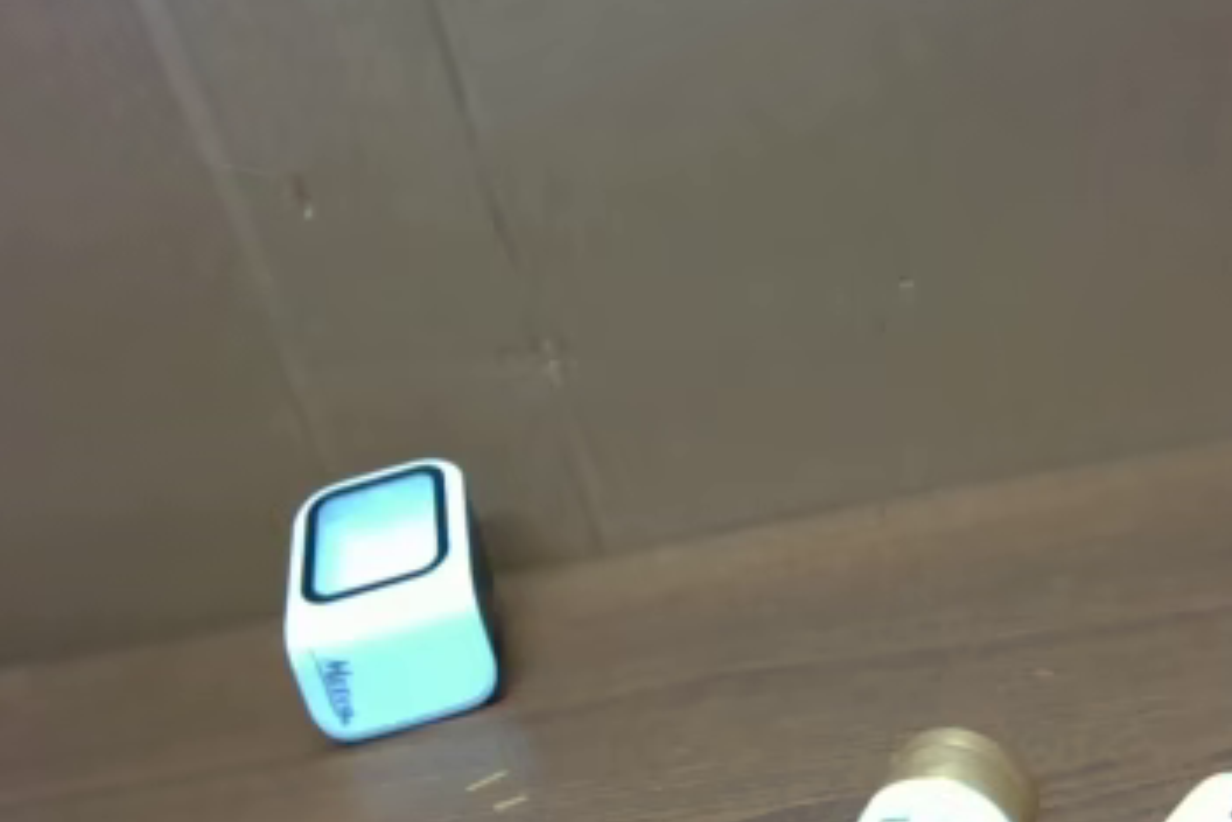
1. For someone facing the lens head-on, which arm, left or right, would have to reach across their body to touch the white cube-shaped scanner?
Left
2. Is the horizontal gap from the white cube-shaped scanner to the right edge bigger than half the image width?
Yes
